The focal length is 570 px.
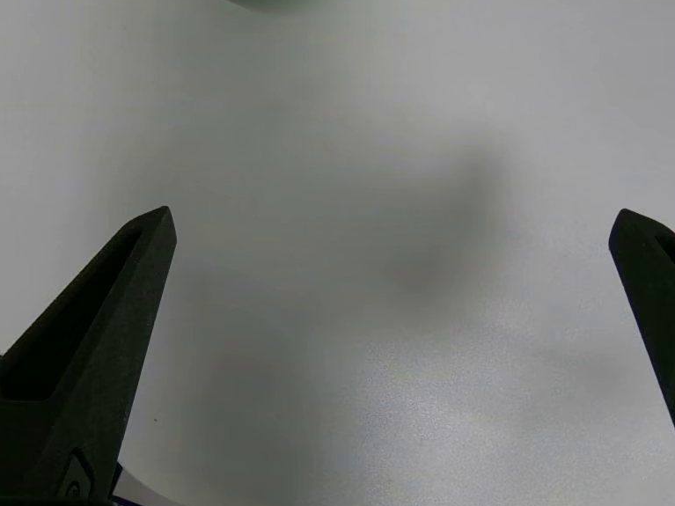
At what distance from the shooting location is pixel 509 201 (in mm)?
196

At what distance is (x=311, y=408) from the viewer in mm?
195

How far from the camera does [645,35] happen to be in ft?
0.64

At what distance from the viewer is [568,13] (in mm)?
195

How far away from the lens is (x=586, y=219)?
19.6 cm

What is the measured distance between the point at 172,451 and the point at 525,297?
132mm

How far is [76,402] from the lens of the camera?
2.85 inches

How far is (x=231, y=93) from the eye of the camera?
193 millimetres

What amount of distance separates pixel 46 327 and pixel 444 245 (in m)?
0.14

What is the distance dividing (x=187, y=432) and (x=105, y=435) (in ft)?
0.39

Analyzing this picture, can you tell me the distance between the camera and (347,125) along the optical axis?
0.636 ft

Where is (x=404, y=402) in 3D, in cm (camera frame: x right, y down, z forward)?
(2.3, 5.1, 19.6)

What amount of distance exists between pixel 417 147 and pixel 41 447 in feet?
0.51

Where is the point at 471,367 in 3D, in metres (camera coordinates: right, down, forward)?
(0.046, 0.039, 0.196)

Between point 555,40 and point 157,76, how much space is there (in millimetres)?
136

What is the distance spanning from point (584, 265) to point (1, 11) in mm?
216

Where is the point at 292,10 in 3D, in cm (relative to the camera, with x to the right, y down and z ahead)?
(-1.5, -8.2, 19.3)

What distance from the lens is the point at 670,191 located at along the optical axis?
0.646 ft
